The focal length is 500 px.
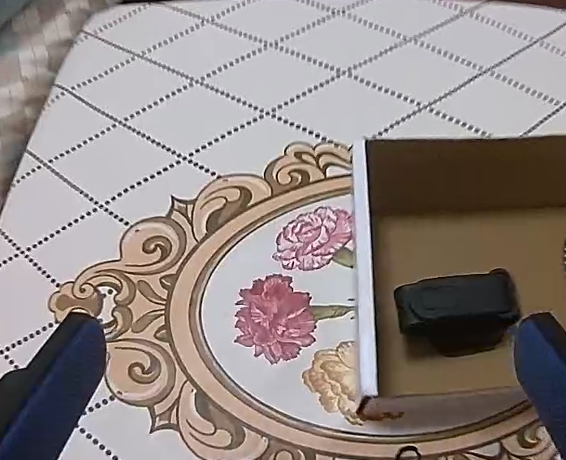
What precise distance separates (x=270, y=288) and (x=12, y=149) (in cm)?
25.3

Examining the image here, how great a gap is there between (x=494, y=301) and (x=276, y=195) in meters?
0.143

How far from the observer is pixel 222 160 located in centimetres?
31.1

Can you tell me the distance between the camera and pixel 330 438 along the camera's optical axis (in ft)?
0.765

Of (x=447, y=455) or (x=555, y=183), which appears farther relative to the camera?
(x=555, y=183)

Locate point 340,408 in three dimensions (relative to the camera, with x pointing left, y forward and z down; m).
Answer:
(-0.028, 0.240, 0.090)

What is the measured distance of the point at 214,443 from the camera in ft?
0.777

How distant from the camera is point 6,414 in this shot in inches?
2.91

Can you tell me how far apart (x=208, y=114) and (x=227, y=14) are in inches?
4.13

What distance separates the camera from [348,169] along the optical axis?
301mm

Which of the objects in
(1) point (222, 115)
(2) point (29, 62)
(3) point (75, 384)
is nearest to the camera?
(3) point (75, 384)

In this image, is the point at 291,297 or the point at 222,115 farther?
the point at 222,115

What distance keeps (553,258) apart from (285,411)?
0.172 m

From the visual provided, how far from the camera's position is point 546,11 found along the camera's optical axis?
35.2cm

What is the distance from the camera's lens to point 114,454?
23.6 cm

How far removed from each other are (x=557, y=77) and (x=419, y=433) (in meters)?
0.270

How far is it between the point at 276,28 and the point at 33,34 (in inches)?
8.90

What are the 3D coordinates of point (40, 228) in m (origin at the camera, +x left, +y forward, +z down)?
(0.159, 0.301, 0.003)

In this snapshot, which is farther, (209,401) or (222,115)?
(222,115)

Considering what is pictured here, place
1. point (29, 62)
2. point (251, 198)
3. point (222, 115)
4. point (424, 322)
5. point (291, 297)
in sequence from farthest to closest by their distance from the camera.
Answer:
point (29, 62), point (222, 115), point (251, 198), point (291, 297), point (424, 322)

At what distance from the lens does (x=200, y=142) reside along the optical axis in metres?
0.320

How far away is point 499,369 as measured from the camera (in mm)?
238

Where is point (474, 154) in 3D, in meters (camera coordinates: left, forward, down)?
(-0.094, 0.230, -0.035)
